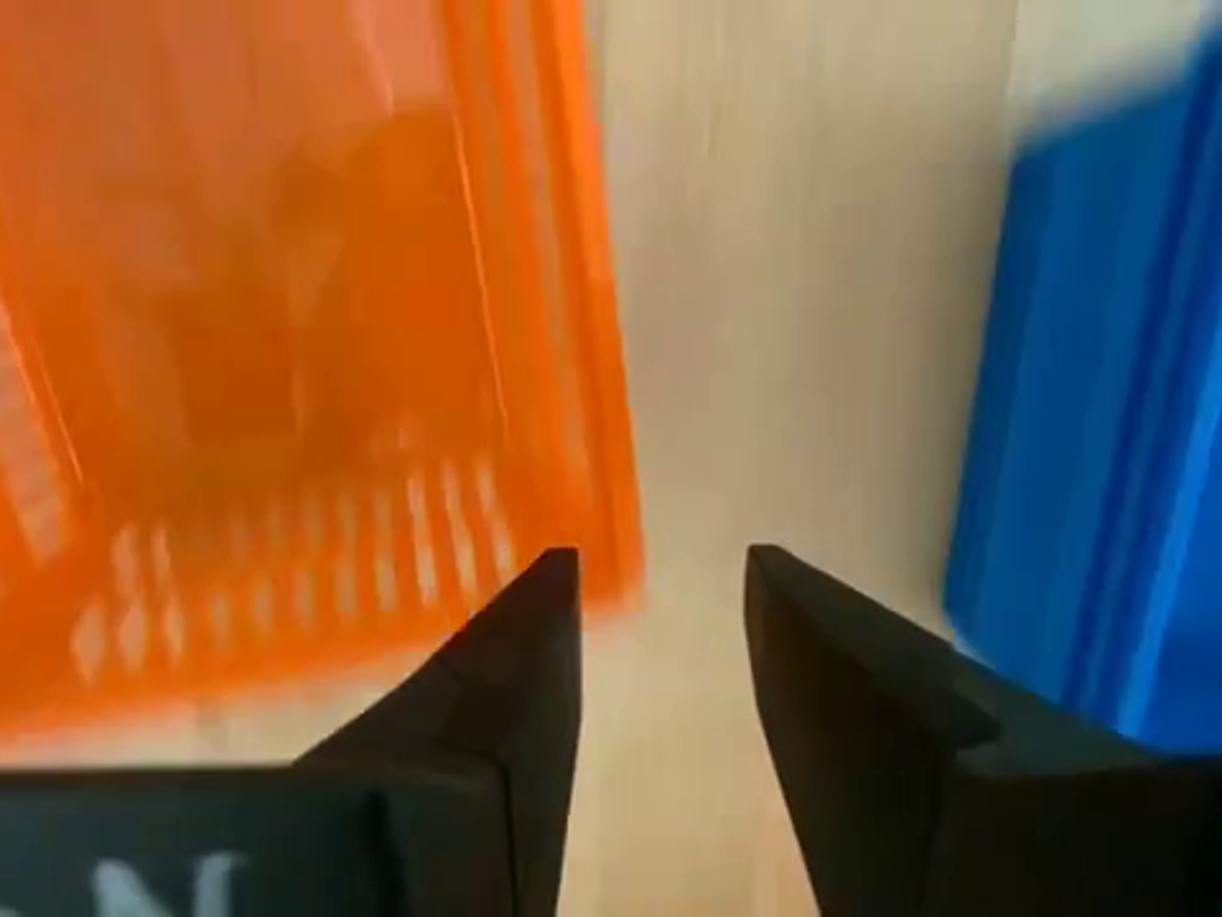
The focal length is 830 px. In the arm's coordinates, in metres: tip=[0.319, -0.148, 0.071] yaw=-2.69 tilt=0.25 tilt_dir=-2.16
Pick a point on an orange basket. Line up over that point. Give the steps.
Orange basket: at (232, 357)
Where the gripper would land: (555, 458)
Error right in the picture ≈ -0.066 m
Error up in the picture ≈ 0.024 m
Picture right, in the arm's axes = (cos(yaw), sin(yaw)) = (cos(-2.69), sin(-2.69)) = (-0.900, -0.436)
Picture up, in the arm's axes = (-sin(yaw), cos(yaw)) = (0.436, -0.900)
Move = error right · picture right + error up · picture up = -0.066 · (-0.900, -0.436) + 0.024 · (0.436, -0.900) = (0.070, 0.007) m
New position = tip + move = (0.319, -0.148) + (0.070, 0.007) = (0.389, -0.141) m
Length of the move = √(0.070² + 0.007²) = 0.070 m
Lined up before the move (within 0.02 m)? 0.070 ≥ 0.02, so no
